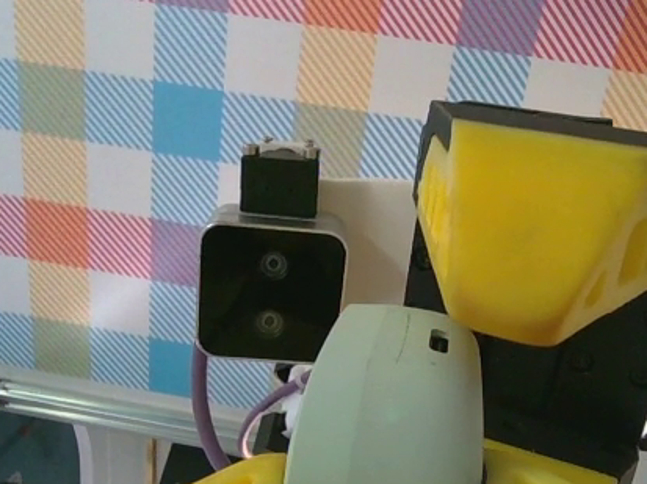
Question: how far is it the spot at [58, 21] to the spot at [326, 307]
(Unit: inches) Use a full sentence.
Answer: The spot at [326, 307] lies at a distance from the spot at [58, 21] of about 28.5 in.

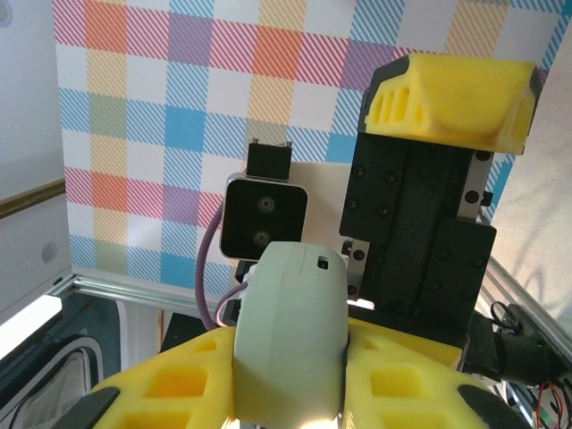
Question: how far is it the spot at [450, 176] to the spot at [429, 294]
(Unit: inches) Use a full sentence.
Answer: The spot at [429, 294] lies at a distance from the spot at [450, 176] of about 2.2 in.

